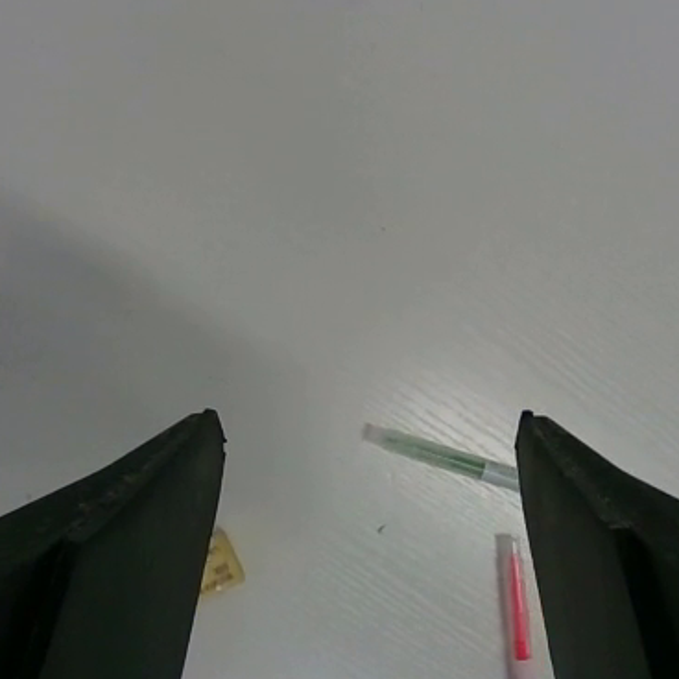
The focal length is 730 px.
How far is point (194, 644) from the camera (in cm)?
30.2
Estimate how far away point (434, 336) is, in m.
0.326
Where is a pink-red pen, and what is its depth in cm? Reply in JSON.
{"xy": [513, 602], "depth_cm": 32.5}
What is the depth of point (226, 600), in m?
0.305
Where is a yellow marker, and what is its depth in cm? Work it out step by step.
Location: (222, 569)
Edge pixels: (222, 530), (222, 589)
Span in the image = 589 - 530 = 59 px
True span ≈ 2.4 cm
Distance from the camera = focal length · true span / span in the image = 730 · 2.4 / 59 = 29.7 cm
